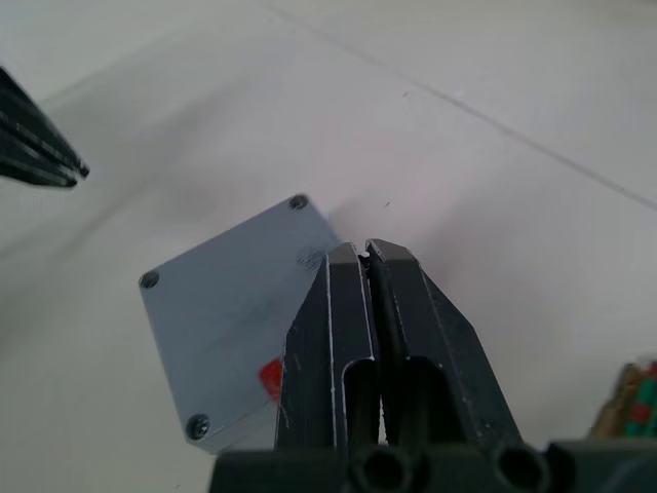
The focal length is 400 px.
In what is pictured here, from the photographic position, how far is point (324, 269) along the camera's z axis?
76mm

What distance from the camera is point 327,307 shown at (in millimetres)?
68

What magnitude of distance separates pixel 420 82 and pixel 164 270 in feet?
0.789

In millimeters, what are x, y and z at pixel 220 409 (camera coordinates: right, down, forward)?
(-31, 47, 114)

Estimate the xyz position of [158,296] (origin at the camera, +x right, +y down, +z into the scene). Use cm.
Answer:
(-5.9, 1.8, 13.9)

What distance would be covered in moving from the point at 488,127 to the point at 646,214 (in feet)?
0.331

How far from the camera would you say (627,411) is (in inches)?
5.84

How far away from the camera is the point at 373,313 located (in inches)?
2.69

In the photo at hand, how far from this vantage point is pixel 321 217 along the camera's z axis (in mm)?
143

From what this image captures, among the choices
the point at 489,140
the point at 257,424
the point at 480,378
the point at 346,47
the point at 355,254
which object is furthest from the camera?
the point at 346,47

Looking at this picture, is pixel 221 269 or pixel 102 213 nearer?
pixel 221 269

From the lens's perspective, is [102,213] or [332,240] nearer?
[332,240]

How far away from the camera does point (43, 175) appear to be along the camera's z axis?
0.129 metres

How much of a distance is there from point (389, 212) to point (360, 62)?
0.170m

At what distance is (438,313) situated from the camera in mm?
68

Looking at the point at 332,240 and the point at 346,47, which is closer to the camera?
the point at 332,240

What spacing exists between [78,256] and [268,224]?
171 millimetres

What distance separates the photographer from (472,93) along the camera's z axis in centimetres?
28.1

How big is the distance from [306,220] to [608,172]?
7.12 inches

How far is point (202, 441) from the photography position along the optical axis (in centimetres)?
11.3

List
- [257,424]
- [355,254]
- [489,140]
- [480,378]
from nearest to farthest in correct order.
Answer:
[480,378] < [355,254] < [257,424] < [489,140]

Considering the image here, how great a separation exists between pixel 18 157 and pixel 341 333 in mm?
125

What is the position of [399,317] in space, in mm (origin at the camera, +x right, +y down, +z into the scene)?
(12, 12, 66)
